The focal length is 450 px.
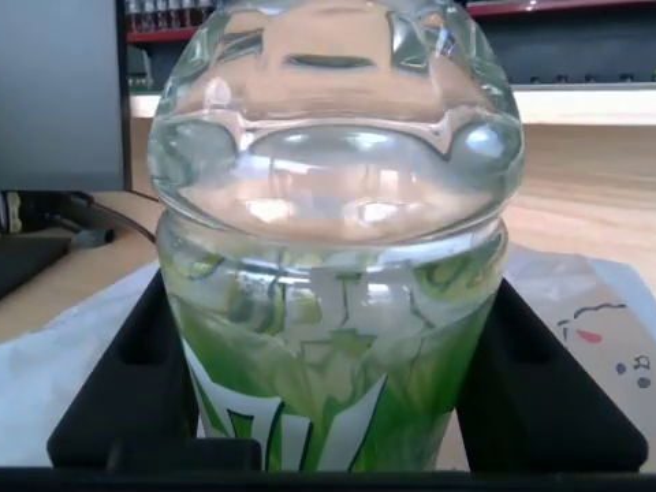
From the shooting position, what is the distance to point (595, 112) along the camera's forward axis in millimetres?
302

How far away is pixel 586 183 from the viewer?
0.383 meters

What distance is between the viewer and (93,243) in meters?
0.525

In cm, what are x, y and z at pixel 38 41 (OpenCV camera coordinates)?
(-24.9, -17.7, 36.3)

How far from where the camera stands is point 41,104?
37.2cm

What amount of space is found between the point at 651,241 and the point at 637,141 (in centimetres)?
8.3

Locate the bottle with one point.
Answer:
(334, 274)

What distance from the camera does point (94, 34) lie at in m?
0.358

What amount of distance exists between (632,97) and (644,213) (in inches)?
4.94

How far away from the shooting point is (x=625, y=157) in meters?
0.368

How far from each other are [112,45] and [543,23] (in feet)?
5.808

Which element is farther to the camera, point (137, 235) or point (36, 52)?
point (137, 235)

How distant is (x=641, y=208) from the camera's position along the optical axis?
1.239 feet

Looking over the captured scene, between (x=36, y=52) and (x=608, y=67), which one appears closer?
(x=36, y=52)

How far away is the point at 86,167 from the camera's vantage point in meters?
0.379

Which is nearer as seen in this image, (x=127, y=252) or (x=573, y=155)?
(x=573, y=155)

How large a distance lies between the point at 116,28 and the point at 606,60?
6.050 ft

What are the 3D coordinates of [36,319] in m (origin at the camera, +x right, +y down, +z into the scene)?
(-0.266, 0.067, 0.385)
